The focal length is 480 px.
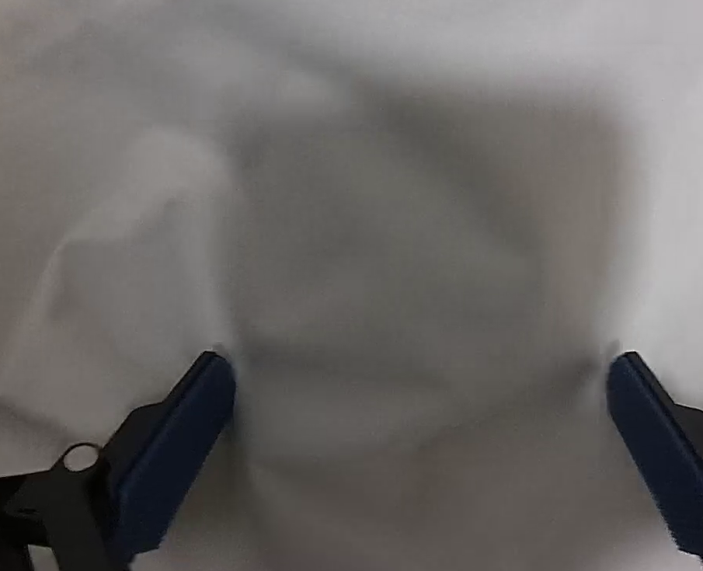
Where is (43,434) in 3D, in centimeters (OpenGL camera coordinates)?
(-10.7, -5.4, -13.1)

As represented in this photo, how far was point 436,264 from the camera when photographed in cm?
11.6

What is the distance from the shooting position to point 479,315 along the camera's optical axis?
0.372ft

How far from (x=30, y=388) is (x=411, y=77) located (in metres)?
0.16

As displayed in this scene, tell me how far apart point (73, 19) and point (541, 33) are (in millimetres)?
166

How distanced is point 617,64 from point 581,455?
0.368 feet

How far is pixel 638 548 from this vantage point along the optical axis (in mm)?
101

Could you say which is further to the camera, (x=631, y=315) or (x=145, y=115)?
(x=145, y=115)

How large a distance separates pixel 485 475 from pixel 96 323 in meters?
0.12

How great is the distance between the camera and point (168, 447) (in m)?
0.09

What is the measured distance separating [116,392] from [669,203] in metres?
0.17

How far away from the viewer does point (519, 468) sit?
0.11m

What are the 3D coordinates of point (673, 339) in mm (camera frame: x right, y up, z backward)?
(84, -17, -104)

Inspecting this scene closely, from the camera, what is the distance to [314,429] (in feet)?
0.39

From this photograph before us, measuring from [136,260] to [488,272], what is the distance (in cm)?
9.9

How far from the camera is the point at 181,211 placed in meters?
0.13

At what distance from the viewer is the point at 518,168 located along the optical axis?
114 mm

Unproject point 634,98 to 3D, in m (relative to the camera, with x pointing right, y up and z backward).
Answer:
(0.081, 0.053, -0.110)

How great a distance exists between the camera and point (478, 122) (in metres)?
0.12

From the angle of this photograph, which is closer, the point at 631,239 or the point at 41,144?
the point at 631,239
